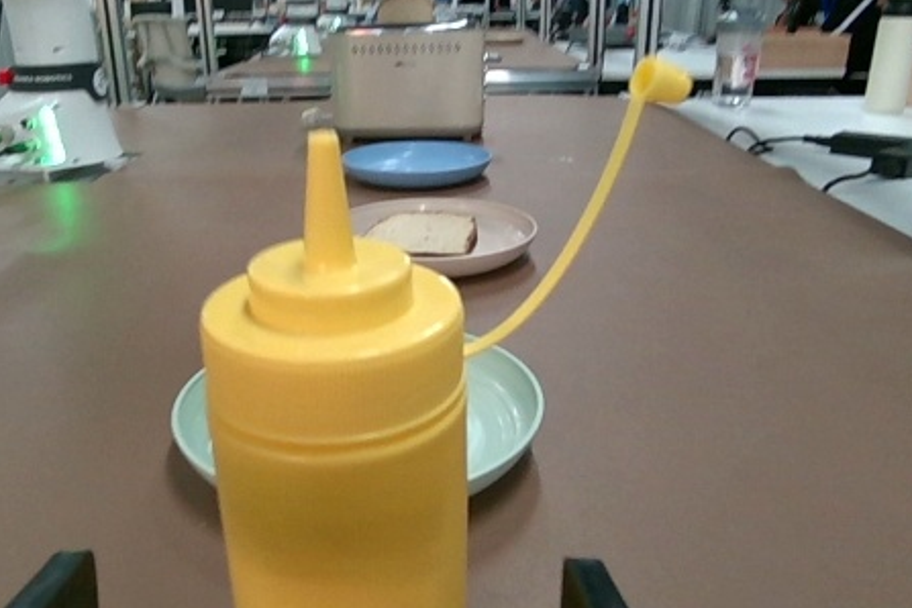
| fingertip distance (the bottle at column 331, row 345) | 48 millimetres |
